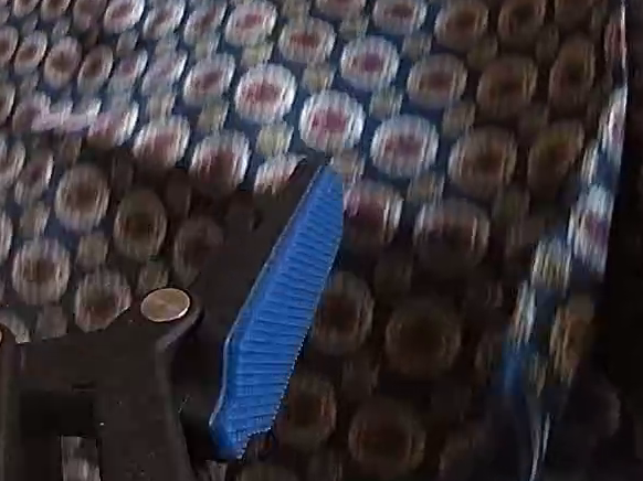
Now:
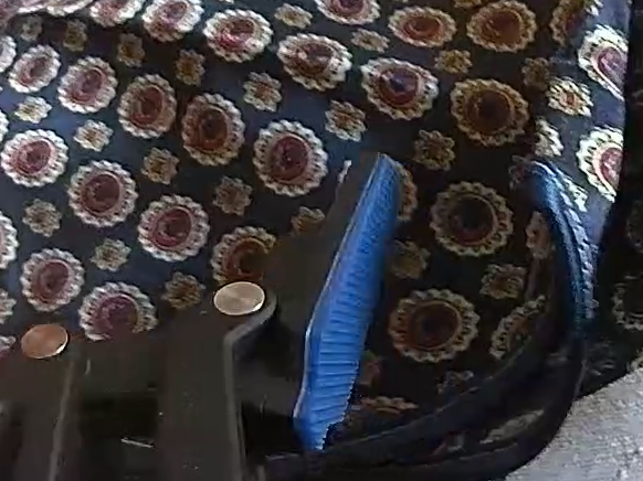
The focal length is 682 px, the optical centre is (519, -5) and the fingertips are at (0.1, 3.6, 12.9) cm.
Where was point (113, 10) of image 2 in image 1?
[110, 130]
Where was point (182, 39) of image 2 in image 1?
[170, 170]
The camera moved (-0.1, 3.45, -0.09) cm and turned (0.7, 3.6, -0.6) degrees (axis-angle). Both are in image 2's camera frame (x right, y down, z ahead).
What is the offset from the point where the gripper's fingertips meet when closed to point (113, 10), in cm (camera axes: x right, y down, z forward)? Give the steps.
In image 1: (110, 130)
Lens distortion: too large to triangulate
Depth ~ 16.2 cm
Right of the camera ~ -11.1 cm
Down from the camera ~ 0.4 cm
From the fingertips = (right, down, depth) - fingertips = (-11.1, 0.4, 16.2) - (0.1, 3.6, 12.9) = (-11.2, -3.2, 3.3) cm
Would closing now pinch that exact spot? no
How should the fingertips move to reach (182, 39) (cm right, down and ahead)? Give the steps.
In image 1: (170, 170)
Lens distortion: too large to triangulate
Depth ~ 15.7 cm
Right of the camera ~ -8.5 cm
Down from the camera ~ 1.1 cm
From the fingertips = (right, down, depth) - fingertips = (-8.5, 1.1, 15.7) - (0.1, 3.6, 12.9) = (-8.6, -2.5, 2.8) cm
Would closing now pinch that exact spot? no
